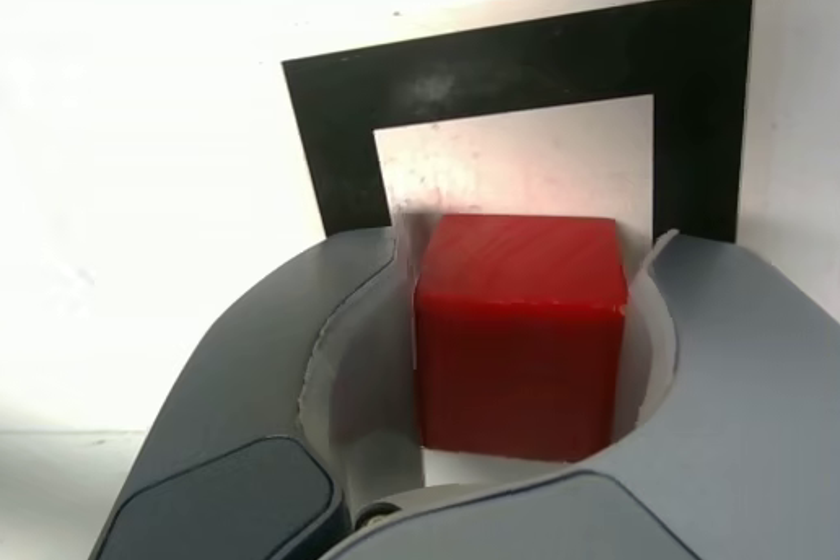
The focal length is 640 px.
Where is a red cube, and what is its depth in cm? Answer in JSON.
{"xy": [521, 295], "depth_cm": 12.0}
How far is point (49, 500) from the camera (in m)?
0.247
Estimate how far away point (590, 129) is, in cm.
13.9
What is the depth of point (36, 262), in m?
0.188
